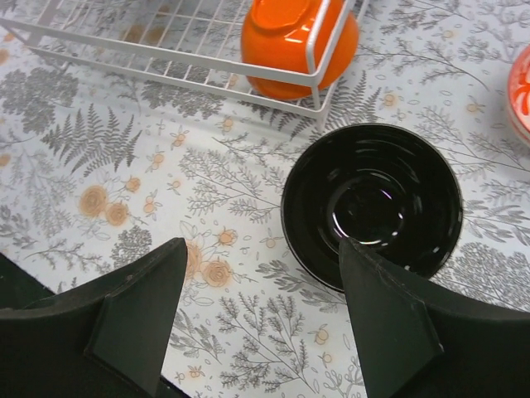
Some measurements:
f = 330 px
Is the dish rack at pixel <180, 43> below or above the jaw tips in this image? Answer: The dish rack at pixel <180, 43> appears above the jaw tips in the image.
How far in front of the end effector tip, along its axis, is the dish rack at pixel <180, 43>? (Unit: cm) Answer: I'd say 35 cm.
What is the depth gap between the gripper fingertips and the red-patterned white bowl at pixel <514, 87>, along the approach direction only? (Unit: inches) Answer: Around 6 in to go.
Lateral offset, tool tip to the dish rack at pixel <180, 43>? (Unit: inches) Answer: Best guess: 4 in left.
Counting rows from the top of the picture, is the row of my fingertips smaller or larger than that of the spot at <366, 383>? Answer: The row number is smaller for the fingertips.
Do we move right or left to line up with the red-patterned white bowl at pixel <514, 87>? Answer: Right for the red-patterned white bowl at pixel <514, 87>.
